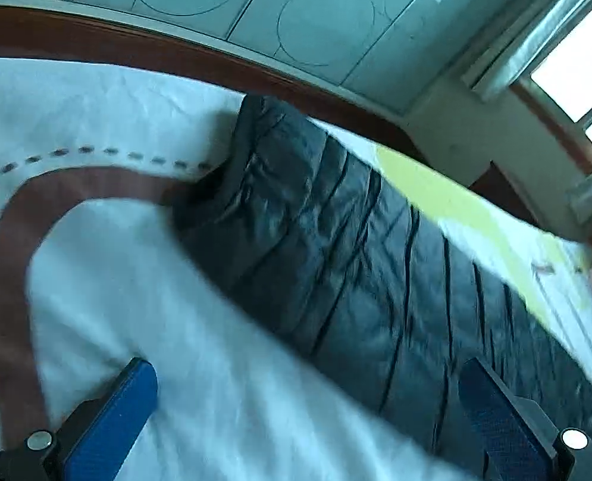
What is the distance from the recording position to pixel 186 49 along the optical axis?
5.081 ft

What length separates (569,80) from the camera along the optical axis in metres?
1.60

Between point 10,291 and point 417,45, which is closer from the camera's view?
point 10,291

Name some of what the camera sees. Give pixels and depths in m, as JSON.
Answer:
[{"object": "jacket", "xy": [369, 281], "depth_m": 0.177}]

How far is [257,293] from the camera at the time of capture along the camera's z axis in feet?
0.46

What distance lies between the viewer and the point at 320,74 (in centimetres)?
189.6

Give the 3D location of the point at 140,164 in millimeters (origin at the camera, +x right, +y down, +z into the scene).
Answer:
(-70, -35, 153)

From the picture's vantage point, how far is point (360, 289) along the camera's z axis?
170mm

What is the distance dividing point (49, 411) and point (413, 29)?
2221 mm

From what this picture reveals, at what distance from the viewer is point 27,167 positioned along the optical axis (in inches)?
4.60

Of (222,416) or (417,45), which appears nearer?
(222,416)

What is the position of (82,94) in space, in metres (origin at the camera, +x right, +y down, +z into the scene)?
(-0.110, -0.076, 0.156)

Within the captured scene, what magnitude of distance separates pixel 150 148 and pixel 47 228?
0.223 ft

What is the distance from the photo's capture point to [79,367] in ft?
0.30

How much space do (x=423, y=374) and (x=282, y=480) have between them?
92 millimetres

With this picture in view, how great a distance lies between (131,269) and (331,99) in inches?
84.57

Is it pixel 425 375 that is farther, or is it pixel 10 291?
pixel 425 375

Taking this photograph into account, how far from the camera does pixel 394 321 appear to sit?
0.17m
